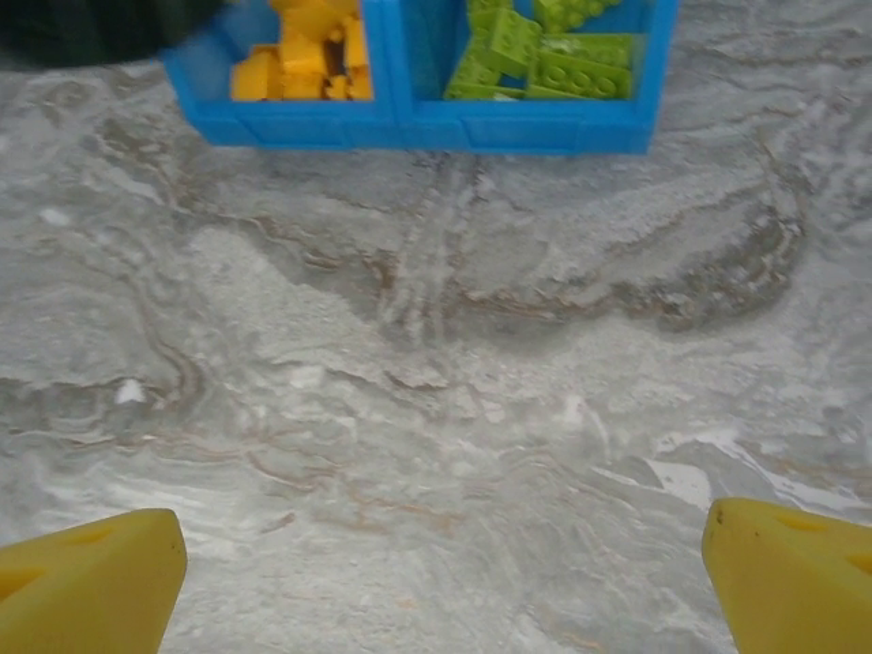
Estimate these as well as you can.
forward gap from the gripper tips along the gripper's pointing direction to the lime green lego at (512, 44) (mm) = 330
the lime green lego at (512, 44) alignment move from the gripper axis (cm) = 5.0 right / 9.3 up
